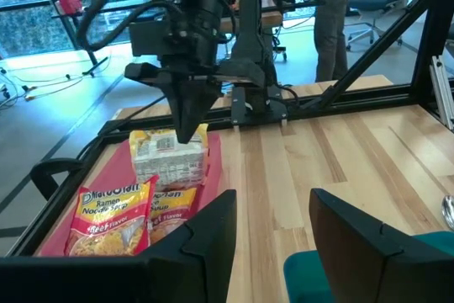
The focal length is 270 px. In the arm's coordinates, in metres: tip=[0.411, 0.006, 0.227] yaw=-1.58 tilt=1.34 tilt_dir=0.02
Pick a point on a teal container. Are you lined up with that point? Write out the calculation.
Teal container: at (307, 285)
Spot straight below the gripper: below the image
Gap right in the image ≈ 0.019 m
Gap up in the image ≈ 0.084 m
Image right, in the arm's axes = (cos(yaw), sin(yaw)) = (cos(-1.58), sin(-1.58)) = (-0.009, -1.000)
Image up, in the arm's axes = (-sin(yaw), cos(yaw)) = (1.000, -0.009)
Move = gap right × image right + gap up × image up = 0.019 × (-0.009, -1.000) + 0.084 × (1.000, -0.009) = (0.084, -0.020) m
New position = tip + move = (0.411, 0.006) + (0.084, -0.020) = (0.495, -0.014) m
Distance to move = √(0.084² + (-0.020)²) = 0.086 m
Lined up (within 0.02 m)? 0.086 ≥ 0.02, so no
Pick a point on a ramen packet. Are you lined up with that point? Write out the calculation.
Ramen packet: at (109, 232)
Spot straight below the gripper: below the image
Gap right in the image ≈ -0.204 m
Gap up in the image ≈ 0.138 m
Image right, in the arm's axes = (cos(yaw), sin(yaw)) = (cos(-1.58), sin(-1.58)) = (-0.009, -1.000)
Image up, in the arm's axes = (-sin(yaw), cos(yaw)) = (1.000, -0.009)
Move = gap right × image right + gap up × image up = -0.204 × (-0.009, -1.000) + 0.138 × (1.000, -0.009) = (0.140, 0.203) m
New position = tip + move = (0.411, 0.006) + (0.140, 0.203) = (0.551, 0.209) m
Distance to move = √(0.140² + 0.203²) = 0.247 m
Lined up (within 0.02 m)? 0.247 ≥ 0.02, so no
